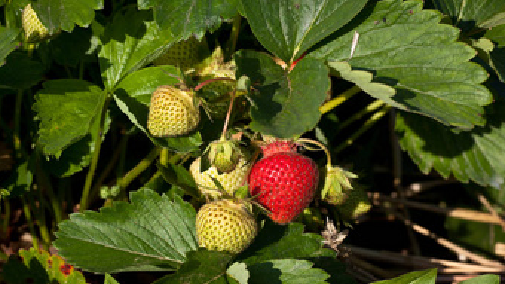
- Is the unripe green strawberry at (226,226) small enough across to fit a 0.01 m opening?
= no
- Depth reading at the ripe red strawberry at (284,182) in m?
= 0.411
- To pick up the hairy stem at (94,156), how wide is it across in m?
= 0.003
- What's the camera's distance to the unripe green strawberry at (226,226) in m?
= 0.398
